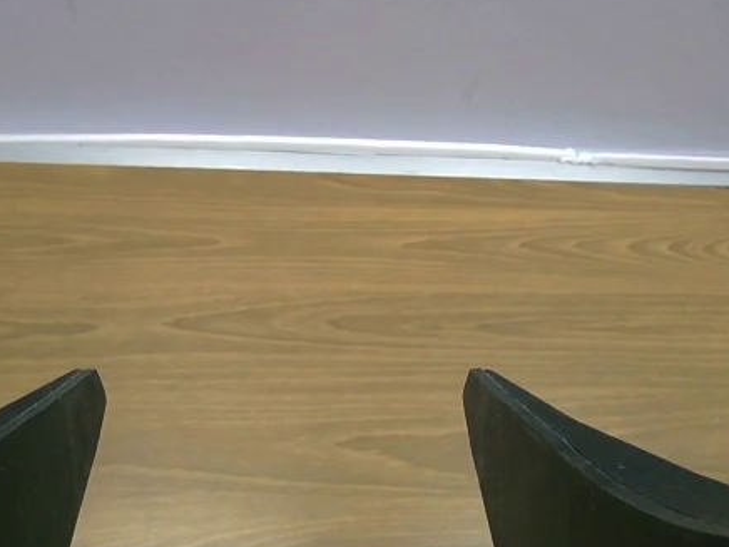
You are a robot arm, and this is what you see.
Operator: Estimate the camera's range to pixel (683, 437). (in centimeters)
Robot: 49 centimeters
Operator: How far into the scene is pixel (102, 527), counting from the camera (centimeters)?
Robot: 41 centimeters
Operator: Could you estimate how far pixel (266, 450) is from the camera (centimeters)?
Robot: 45 centimeters
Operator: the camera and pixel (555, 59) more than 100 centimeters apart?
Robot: no
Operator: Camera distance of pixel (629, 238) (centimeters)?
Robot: 57 centimeters
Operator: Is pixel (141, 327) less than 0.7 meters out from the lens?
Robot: yes
